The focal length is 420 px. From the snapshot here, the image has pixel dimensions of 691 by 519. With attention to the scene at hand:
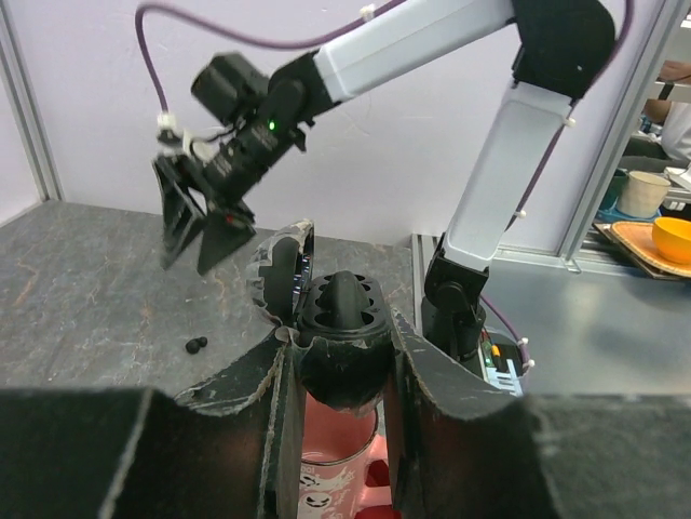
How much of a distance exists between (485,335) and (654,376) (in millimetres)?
225

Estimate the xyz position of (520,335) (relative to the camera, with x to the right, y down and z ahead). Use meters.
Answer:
(0.243, 0.108, 0.605)

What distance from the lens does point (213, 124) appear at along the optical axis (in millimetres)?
745

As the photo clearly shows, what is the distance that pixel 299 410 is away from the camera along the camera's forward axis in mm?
102

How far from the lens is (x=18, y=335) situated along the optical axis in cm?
51.2

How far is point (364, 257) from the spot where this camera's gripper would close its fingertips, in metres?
0.594

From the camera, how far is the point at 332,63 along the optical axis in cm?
37.2

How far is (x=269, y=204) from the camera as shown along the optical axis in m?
0.810

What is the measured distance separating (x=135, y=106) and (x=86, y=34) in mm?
125

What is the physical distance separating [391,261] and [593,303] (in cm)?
34.1

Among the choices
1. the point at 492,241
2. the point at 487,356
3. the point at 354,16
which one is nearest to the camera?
the point at 492,241

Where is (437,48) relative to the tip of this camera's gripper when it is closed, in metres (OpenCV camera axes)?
(0.075, -0.200, 0.209)

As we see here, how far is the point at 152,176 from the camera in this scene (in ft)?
2.651

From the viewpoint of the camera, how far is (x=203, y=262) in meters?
0.525

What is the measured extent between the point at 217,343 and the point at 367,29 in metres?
0.395

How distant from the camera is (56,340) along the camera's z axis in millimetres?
512

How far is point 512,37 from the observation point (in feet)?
2.116

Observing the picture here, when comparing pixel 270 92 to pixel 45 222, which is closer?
pixel 270 92

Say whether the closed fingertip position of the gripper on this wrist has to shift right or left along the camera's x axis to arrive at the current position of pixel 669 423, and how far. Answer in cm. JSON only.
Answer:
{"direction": "right", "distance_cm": 2.7}

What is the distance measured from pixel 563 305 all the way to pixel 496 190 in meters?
0.364

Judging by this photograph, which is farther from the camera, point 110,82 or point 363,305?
point 110,82

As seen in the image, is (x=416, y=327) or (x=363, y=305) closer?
(x=363, y=305)

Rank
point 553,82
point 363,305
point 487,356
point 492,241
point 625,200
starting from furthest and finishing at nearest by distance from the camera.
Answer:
point 625,200, point 487,356, point 492,241, point 553,82, point 363,305

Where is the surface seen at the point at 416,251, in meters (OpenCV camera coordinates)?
(0.118, -0.017, 0.776)

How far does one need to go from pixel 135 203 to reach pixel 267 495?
88.8cm

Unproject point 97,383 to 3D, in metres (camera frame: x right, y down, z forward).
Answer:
(-0.283, 0.136, 0.466)

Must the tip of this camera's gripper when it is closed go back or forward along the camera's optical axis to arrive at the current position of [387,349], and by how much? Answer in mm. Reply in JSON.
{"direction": "back", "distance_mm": 39}
